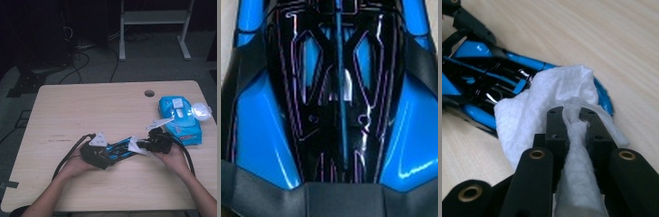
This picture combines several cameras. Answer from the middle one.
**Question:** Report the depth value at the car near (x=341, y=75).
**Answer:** 0.083 metres.

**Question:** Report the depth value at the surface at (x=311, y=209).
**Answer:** 0.066 metres.

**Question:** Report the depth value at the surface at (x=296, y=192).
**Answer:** 0.068 metres.

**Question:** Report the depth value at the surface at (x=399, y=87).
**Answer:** 0.085 metres.

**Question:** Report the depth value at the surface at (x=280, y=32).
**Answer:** 0.088 metres.

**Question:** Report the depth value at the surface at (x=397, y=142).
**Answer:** 0.079 metres.

